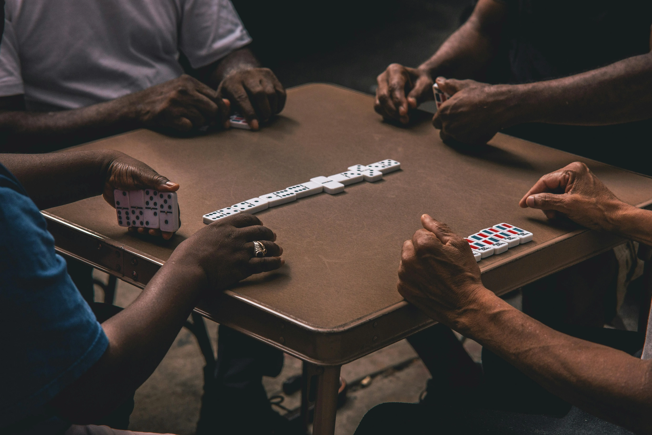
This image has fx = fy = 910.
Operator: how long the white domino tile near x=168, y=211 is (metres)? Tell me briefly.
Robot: 0.05 m, roughly.
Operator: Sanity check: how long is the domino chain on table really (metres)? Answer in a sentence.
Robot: I'd say 0.32 m.
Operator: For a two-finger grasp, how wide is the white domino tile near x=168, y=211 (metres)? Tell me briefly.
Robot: About 0.03 m.
